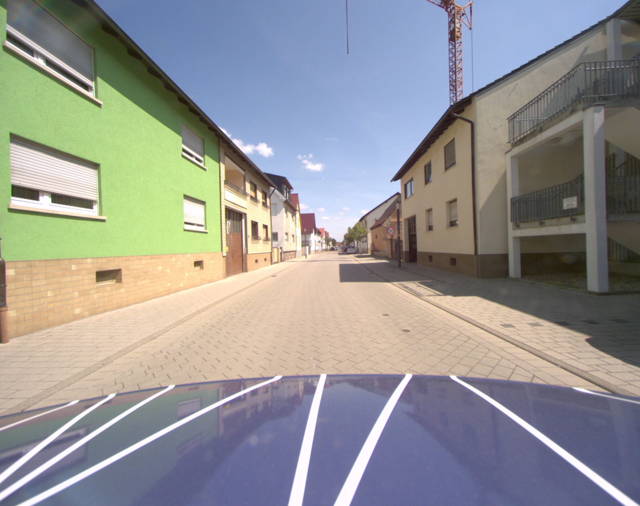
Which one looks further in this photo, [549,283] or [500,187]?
[500,187]

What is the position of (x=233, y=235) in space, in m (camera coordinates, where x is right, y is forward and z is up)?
(-5.24, 15.41, 1.10)

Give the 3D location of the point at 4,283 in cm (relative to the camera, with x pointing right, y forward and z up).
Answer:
(-551, 452, -53)

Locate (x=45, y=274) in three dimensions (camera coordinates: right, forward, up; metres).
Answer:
(-5.48, 5.16, -0.43)

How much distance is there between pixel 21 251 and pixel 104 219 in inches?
74.7

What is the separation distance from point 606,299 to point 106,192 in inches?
501

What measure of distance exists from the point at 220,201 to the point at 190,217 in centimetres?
270

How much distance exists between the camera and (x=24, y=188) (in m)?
4.93

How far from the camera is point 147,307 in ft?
25.5

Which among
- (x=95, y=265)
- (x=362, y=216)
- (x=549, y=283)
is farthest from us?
(x=362, y=216)

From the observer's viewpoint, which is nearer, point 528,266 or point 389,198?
point 528,266

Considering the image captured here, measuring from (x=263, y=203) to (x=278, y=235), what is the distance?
23.9ft

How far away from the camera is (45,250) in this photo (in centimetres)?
519

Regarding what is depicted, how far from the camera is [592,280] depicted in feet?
21.0

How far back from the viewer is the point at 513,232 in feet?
30.1

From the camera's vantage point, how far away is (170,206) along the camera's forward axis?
9144mm

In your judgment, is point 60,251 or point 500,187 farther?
point 500,187

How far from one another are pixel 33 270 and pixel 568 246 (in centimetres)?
1566

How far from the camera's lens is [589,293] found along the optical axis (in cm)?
639

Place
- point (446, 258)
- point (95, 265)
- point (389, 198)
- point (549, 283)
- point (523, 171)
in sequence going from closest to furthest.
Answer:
point (95, 265) → point (549, 283) → point (523, 171) → point (446, 258) → point (389, 198)

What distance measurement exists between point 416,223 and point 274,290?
38.7 ft

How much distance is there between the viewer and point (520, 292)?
7.35m

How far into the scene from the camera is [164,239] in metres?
8.76
